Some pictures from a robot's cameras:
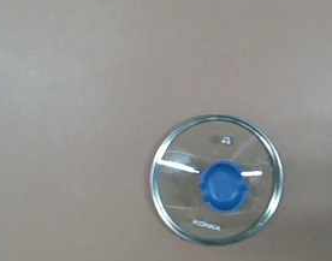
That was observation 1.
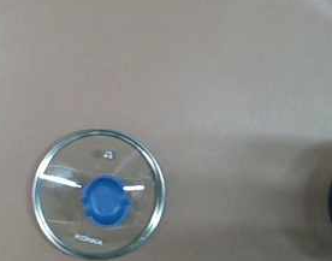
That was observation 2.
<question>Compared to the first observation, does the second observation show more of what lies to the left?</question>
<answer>no</answer>
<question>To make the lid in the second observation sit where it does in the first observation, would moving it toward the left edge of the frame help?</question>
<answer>no</answer>
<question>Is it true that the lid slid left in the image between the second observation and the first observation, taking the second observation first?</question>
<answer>no</answer>
